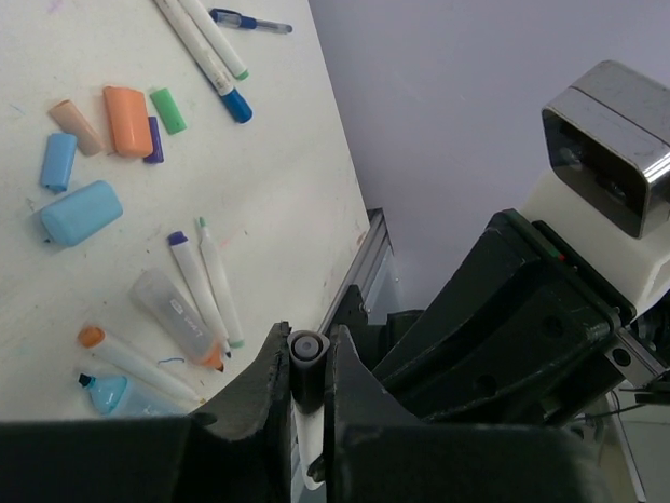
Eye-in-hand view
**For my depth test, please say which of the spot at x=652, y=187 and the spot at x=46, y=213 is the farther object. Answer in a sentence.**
Of the pair the spot at x=652, y=187 and the spot at x=46, y=213, the one farther out is the spot at x=46, y=213.

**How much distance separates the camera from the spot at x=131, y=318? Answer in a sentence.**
In this image, the depth of the spot at x=131, y=318 is roughly 0.268 m.

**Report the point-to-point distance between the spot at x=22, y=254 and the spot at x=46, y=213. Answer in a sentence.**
The real-world distance between the spot at x=22, y=254 and the spot at x=46, y=213 is approximately 0.024 m.

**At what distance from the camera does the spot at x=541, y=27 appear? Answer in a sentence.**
The range from the camera to the spot at x=541, y=27 is 0.527 m.

